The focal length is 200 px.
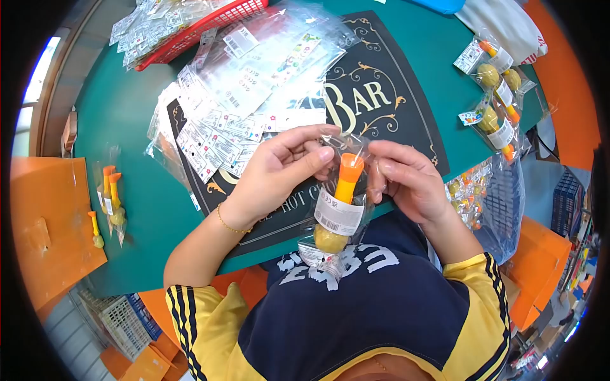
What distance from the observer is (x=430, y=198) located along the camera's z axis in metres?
0.181

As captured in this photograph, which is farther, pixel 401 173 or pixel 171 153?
pixel 171 153

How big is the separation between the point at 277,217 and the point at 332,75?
0.217 metres

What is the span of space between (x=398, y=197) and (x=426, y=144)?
3.56 inches

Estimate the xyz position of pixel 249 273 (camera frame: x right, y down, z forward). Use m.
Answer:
(-0.188, 0.255, 0.556)

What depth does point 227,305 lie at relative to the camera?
0.789ft

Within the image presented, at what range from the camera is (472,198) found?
62.3 cm

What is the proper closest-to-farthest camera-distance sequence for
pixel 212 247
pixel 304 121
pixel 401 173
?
pixel 401 173, pixel 212 247, pixel 304 121

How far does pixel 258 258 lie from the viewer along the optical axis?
0.292 meters

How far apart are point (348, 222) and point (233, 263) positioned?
0.210m

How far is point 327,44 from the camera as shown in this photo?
21.9 cm

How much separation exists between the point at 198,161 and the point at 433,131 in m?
0.358

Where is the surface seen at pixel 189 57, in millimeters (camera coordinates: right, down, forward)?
(-218, -246, 240)

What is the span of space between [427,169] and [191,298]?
36.0 cm

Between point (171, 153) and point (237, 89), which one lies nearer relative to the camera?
point (237, 89)

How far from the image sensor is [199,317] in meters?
0.196

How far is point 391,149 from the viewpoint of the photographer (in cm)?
17.1

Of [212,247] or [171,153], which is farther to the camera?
[171,153]

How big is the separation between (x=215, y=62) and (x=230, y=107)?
0.096 m

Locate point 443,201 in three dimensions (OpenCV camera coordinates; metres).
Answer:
(0.154, 0.011, 0.188)

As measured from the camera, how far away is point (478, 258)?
0.751 feet

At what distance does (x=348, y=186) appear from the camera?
0.655ft

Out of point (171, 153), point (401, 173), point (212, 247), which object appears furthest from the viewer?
point (171, 153)
